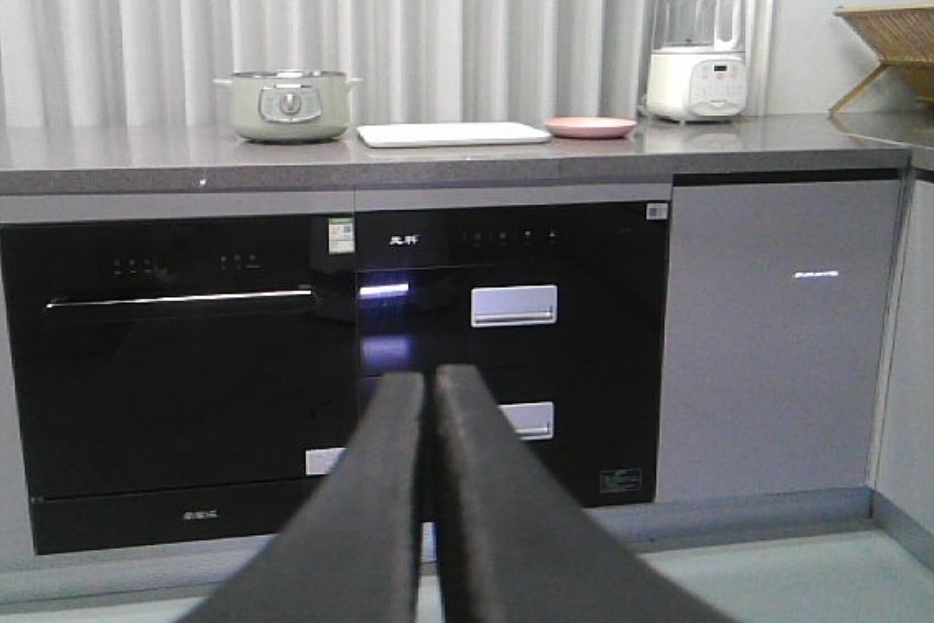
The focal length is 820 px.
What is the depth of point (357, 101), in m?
2.04
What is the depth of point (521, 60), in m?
2.08
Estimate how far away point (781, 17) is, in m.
2.10
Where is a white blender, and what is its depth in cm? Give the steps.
Position in the image: (696, 80)
Endpoints: (653, 43), (743, 43)
Apparent span = 743 - 653 = 90 px
Real span ~ 21.1 cm
Depth = focal length * real span / apparent span = 820 * 21.1 / 90 = 192.2 cm
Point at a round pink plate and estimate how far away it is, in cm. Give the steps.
Position in the image: (564, 128)
Endpoints: (548, 128), (633, 128)
Apparent span = 633 - 548 = 85 px
Real span ~ 17.5 cm
Depth = focal length * real span / apparent span = 820 * 17.5 / 85 = 168.8 cm
